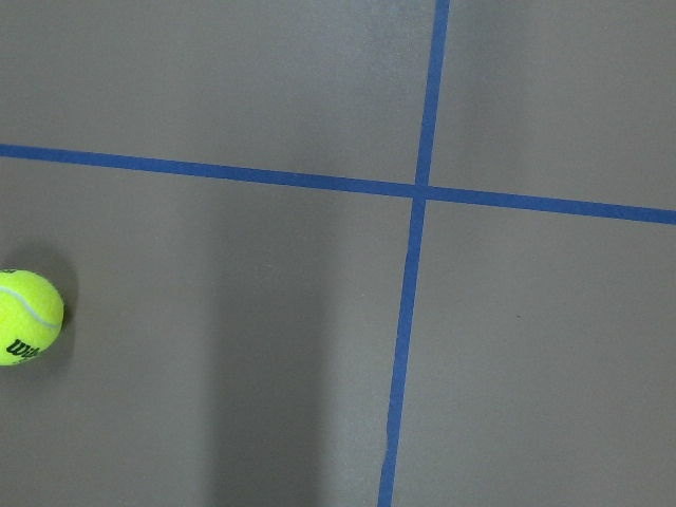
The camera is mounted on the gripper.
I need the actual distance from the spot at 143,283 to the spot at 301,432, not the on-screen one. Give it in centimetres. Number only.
16.8
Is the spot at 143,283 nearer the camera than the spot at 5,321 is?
no
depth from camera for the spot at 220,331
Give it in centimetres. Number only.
37.6
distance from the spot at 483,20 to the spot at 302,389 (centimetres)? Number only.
30.7
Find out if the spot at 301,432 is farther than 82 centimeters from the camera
no
